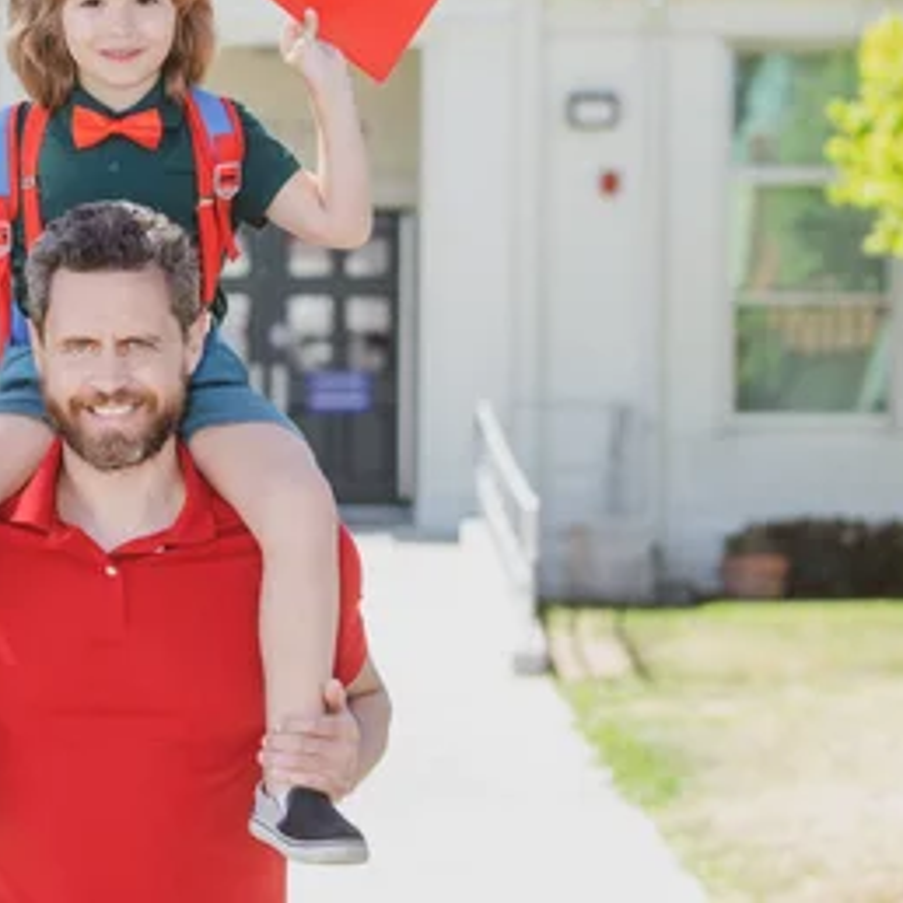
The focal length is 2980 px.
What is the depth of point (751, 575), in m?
16.859
